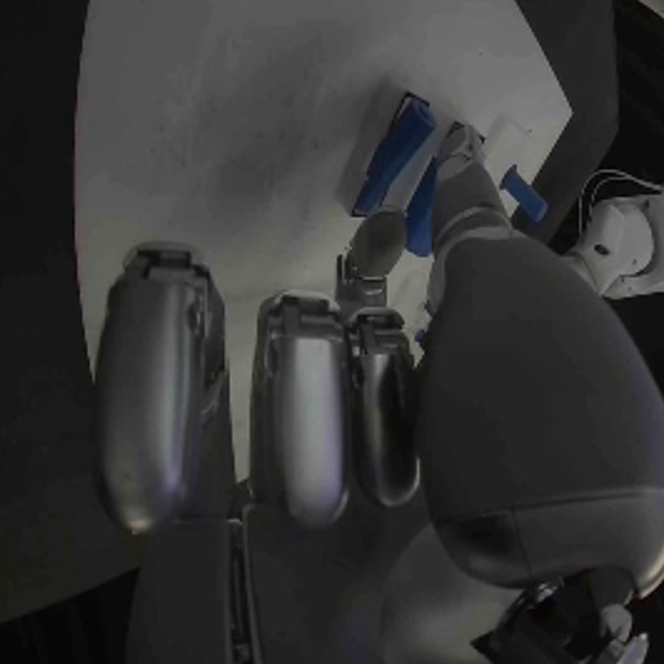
<question>Hey, which is nearer the camera, the surface at (512, 66) or the surface at (522, 141)?</question>
<answer>The surface at (512, 66).</answer>
<question>distance the surface at (350, 173) and the surface at (522, 141)
In centimetres, please.</question>
<answer>About 20.7 cm.</answer>
<question>What's the depth to the surface at (350, 173) in centimetres?</question>
<answer>About 17.8 cm.</answer>
<question>Could you estimate how far the surface at (133, 126) is from the camera in centimetres?</question>
<answer>About 10.2 cm.</answer>
<question>Is the surface at (470, 106) nearer the camera than the surface at (465, 18), or is it the reverse?</question>
<answer>The surface at (465, 18).</answer>
